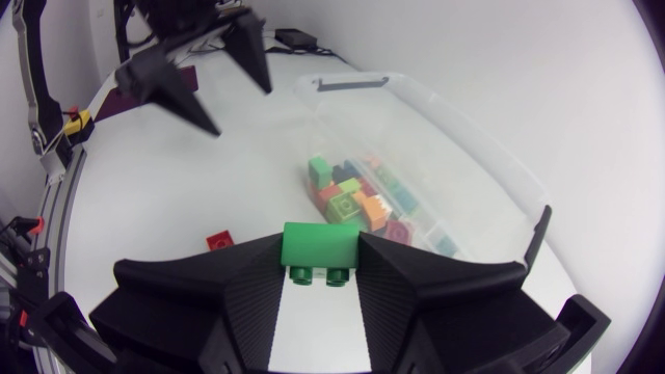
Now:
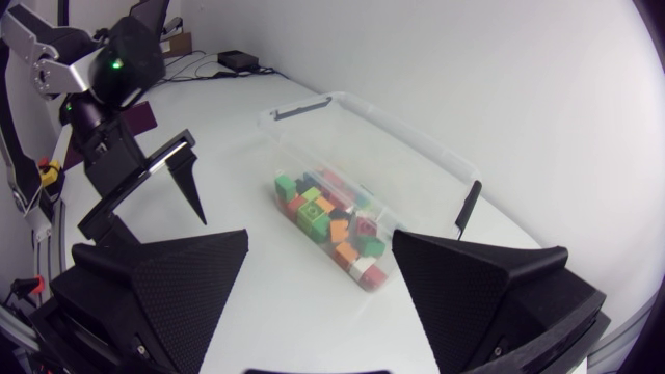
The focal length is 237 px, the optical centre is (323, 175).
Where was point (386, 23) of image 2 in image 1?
[454, 14]
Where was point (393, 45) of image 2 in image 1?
[461, 38]
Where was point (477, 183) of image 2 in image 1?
[548, 209]
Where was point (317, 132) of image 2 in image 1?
[367, 115]
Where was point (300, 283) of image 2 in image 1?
[314, 287]
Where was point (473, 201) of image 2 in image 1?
[542, 230]
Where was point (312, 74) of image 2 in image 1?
[371, 60]
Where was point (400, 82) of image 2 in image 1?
[465, 80]
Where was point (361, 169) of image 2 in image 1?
[411, 167]
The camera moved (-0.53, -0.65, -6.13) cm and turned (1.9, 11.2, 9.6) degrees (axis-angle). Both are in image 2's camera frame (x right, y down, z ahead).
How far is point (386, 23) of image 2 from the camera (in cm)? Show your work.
Same point in image 1: (454, 14)
Lens distortion: too large to triangulate
Estimated depth ≈ 55.0 cm
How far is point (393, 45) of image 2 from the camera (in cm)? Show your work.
Same point in image 1: (461, 38)
Lens distortion: too large to triangulate
Estimated depth ≈ 57.0 cm
